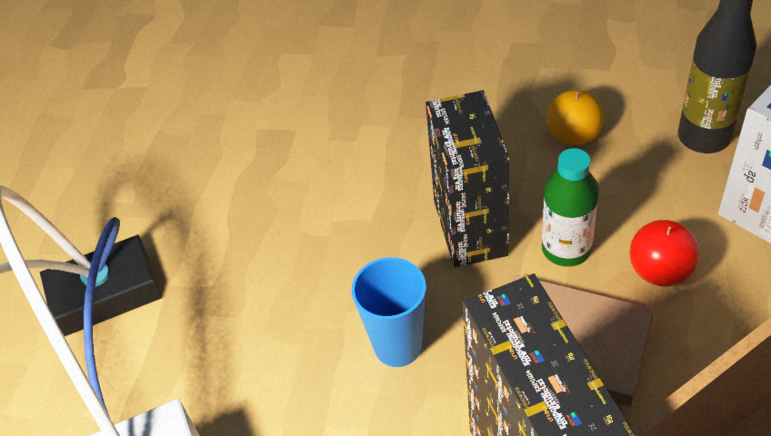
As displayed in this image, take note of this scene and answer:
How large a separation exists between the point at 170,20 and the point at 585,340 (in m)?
0.747

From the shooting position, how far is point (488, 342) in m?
0.702

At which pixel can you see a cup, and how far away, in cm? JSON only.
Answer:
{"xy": [392, 297], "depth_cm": 94.1}

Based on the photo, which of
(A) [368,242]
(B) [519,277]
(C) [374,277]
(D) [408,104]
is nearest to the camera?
(C) [374,277]

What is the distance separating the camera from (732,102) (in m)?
1.023

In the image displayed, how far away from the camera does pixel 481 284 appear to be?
1.000 m

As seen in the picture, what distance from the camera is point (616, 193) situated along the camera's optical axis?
3.475 feet

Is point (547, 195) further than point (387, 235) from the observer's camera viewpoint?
No

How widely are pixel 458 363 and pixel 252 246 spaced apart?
0.274 metres

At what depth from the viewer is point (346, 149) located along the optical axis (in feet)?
3.741

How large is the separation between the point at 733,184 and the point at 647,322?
178mm

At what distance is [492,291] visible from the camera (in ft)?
2.396

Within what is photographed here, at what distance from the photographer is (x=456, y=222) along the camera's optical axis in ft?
3.145

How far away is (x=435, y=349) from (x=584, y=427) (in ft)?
1.034

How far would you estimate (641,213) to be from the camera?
3.410 feet

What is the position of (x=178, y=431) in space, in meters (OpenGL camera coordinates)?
(-0.170, -0.176, -0.786)

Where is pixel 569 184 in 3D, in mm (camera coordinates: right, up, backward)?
(177, 32, -920)

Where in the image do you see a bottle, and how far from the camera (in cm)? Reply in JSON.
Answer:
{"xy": [569, 210], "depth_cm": 93.2}

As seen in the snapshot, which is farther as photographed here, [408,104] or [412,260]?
[408,104]
